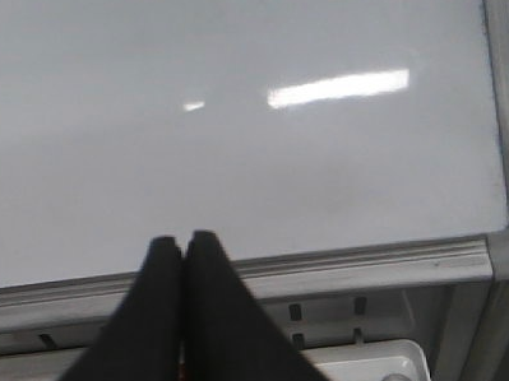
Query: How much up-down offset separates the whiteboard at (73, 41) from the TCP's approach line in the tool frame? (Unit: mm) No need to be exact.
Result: 4 mm up
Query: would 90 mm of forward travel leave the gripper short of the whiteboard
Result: yes
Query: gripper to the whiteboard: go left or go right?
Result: left
